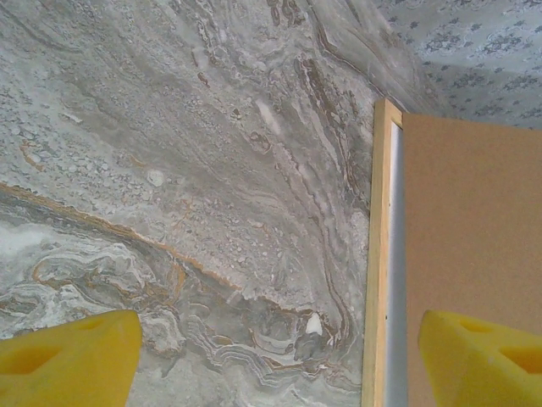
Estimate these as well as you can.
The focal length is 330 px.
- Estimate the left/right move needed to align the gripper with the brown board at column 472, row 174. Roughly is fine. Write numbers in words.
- right: twenty-four centimetres
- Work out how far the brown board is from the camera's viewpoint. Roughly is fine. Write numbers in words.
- forty centimetres
